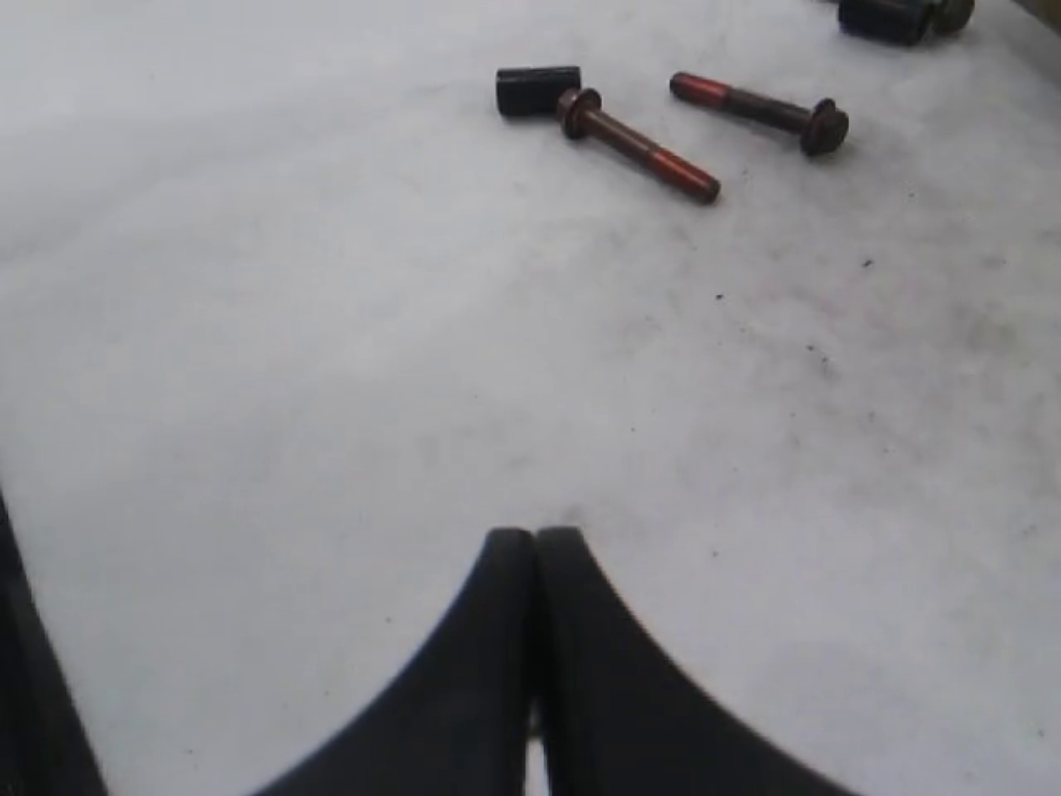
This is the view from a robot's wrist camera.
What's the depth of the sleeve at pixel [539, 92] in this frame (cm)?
32.8 cm
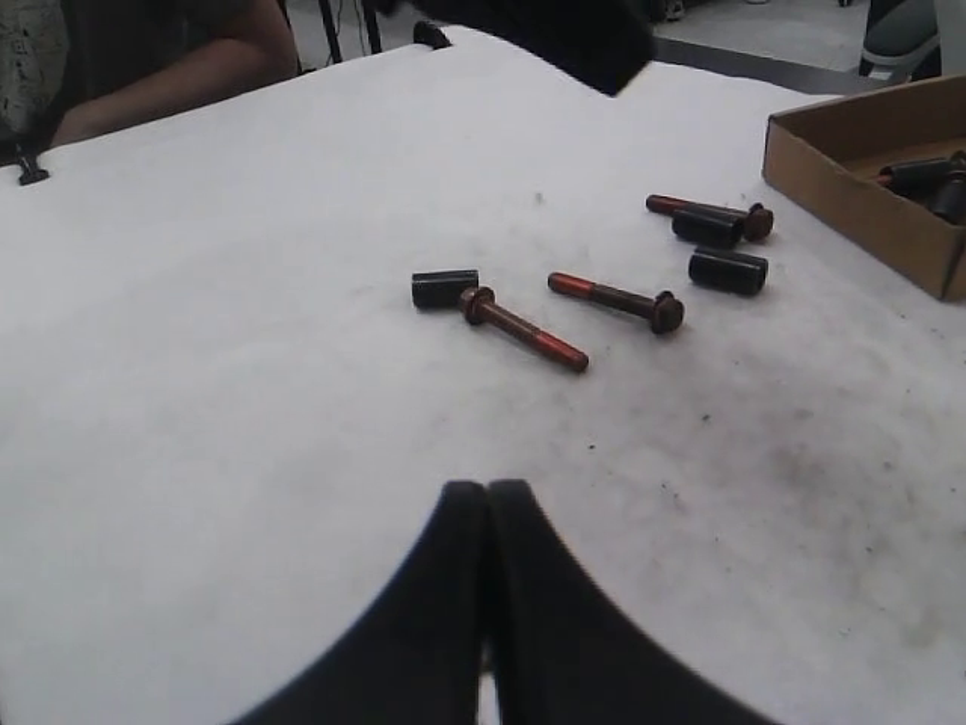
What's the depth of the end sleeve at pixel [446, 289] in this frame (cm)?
37.9 cm
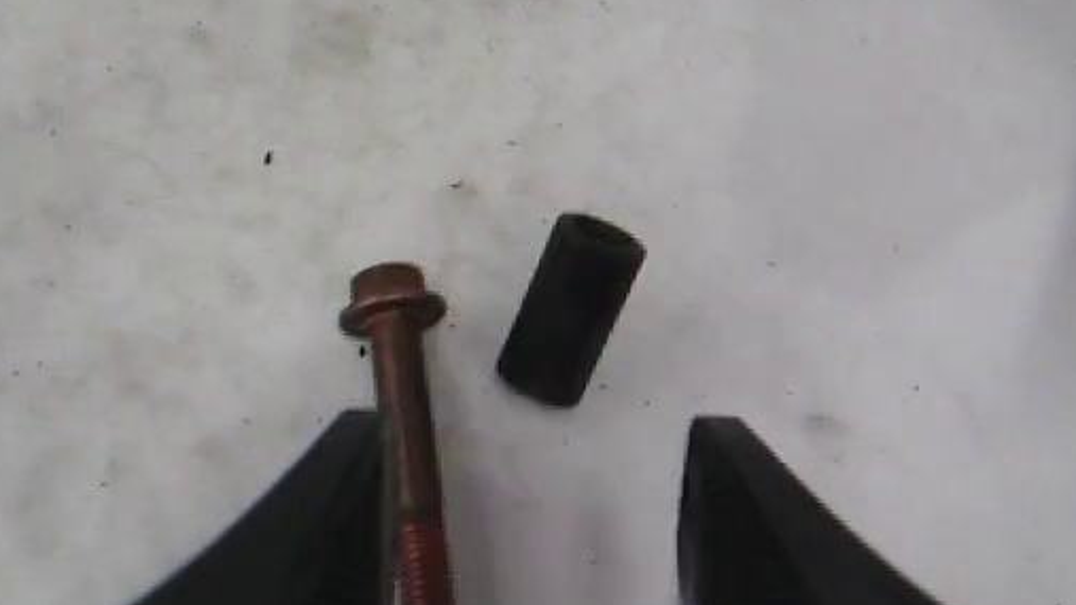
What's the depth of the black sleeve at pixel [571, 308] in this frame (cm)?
19.5 cm
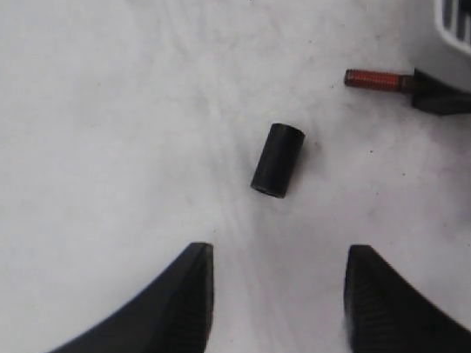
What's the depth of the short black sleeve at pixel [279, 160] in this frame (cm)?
20.3 cm
